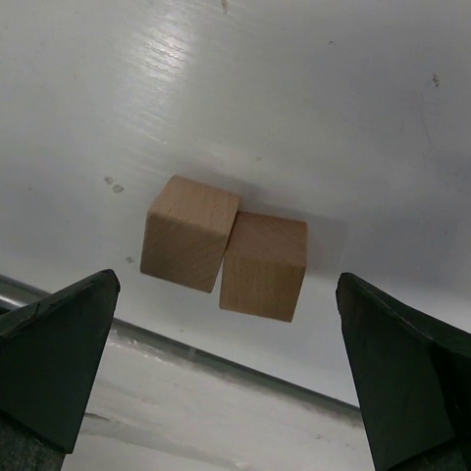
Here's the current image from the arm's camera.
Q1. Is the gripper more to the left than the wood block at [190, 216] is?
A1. no

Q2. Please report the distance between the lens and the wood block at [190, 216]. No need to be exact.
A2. It's roughly 14 centimeters from the lens.

